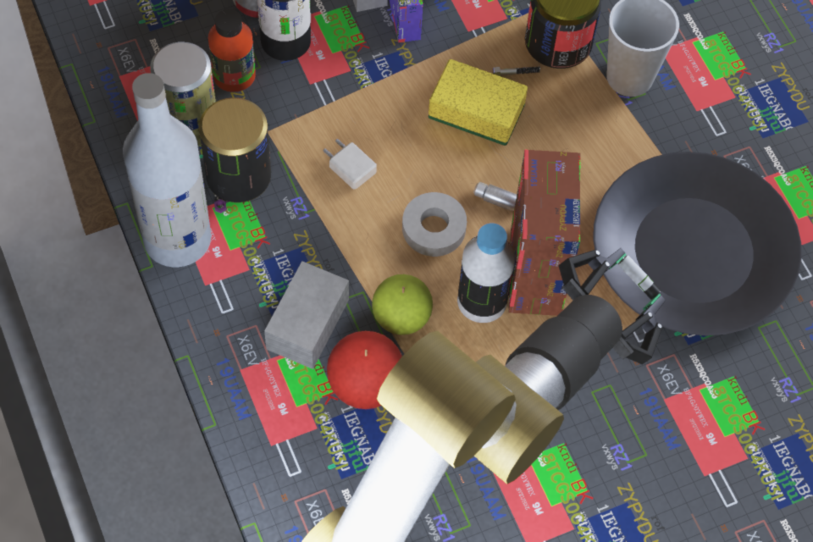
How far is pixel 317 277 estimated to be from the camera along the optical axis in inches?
70.62

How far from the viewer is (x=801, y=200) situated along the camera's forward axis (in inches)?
75.20

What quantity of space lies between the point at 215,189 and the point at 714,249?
0.563 metres

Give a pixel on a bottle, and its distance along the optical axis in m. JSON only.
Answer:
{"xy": [486, 274], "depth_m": 1.731}

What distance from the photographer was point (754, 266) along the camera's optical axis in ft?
6.111

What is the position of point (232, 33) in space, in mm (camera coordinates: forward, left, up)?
(1870, 195, 266)

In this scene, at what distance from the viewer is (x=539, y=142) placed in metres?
1.935

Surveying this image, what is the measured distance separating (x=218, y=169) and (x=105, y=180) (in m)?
0.152

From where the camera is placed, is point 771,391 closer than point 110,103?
Yes

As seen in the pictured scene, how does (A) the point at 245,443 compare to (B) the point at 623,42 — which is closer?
(A) the point at 245,443

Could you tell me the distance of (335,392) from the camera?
1.742 metres

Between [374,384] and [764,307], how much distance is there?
1.451 feet

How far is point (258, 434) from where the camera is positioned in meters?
1.758

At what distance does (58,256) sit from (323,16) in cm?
90.4

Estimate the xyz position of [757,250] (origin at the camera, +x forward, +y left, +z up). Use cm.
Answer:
(187.2, -39.3, 2.3)

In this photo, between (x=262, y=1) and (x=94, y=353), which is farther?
(x=94, y=353)

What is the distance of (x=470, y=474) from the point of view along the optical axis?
1.744 m

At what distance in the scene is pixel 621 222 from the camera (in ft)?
6.156
